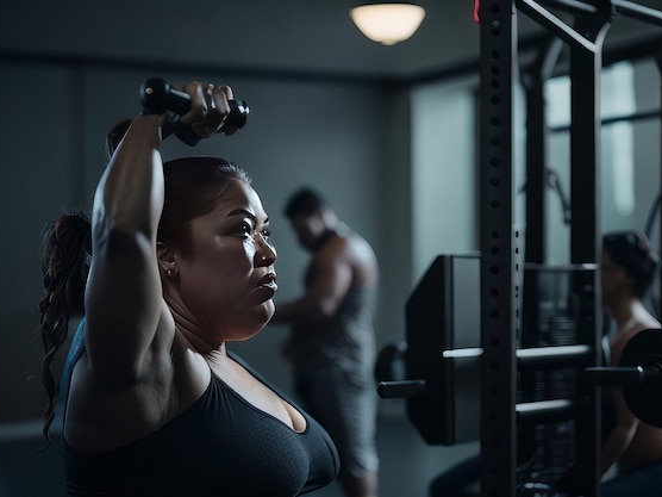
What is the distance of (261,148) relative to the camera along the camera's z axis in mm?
7354

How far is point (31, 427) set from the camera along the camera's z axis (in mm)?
6752

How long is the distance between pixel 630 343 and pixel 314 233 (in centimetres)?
251

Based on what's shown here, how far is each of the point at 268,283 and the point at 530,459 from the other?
871mm

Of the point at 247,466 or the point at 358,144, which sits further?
the point at 358,144

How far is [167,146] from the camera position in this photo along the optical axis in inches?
260

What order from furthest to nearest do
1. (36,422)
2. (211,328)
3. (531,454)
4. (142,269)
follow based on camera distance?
(36,422), (531,454), (211,328), (142,269)

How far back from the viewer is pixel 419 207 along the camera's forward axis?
7575 millimetres

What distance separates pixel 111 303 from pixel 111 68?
6013 mm

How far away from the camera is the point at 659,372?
1937 mm

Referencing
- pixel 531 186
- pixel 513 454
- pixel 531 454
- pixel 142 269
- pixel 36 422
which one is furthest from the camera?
pixel 36 422

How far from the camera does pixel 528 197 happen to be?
2.92 meters

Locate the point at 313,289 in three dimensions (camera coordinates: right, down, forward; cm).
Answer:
(-7, 17, 417)

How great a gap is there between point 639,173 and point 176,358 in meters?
5.17

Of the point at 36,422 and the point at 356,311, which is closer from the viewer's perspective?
the point at 356,311

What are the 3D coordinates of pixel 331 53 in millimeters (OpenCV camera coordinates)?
(4, -1394, 7082)

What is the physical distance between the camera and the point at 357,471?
3841 mm

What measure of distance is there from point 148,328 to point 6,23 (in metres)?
5.38

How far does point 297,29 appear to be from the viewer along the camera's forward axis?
6439 millimetres

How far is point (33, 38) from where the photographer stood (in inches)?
249

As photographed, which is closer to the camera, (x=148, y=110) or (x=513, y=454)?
(x=148, y=110)

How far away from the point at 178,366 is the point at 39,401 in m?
5.86

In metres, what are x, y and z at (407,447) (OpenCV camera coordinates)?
(0.48, 1.23, 6.13)
